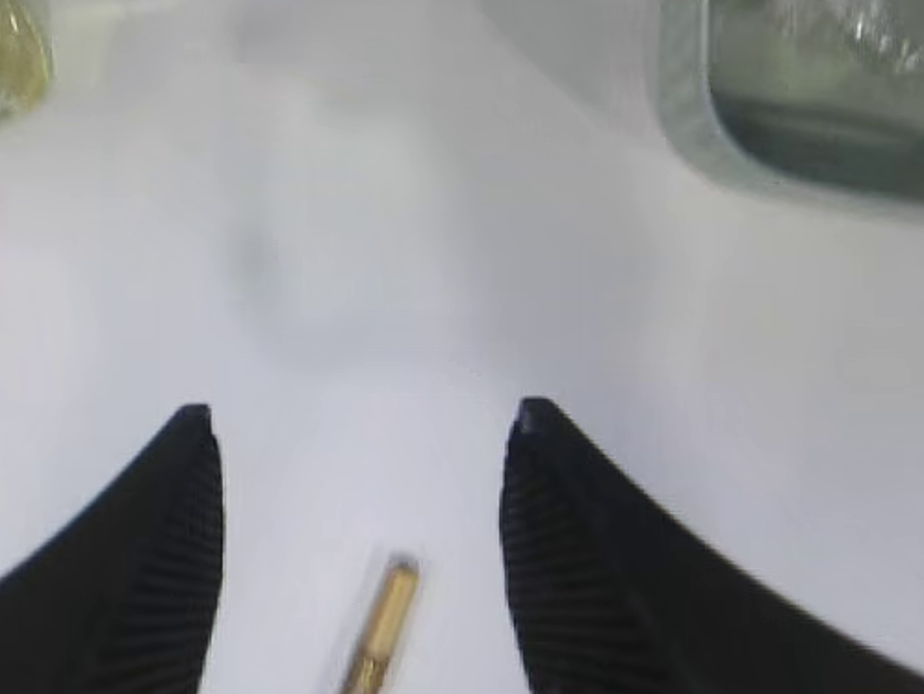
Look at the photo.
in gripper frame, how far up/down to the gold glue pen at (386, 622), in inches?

It's 7.8 inches down.

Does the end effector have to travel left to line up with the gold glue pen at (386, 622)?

no

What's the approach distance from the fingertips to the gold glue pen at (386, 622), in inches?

Something like 5.9 inches.

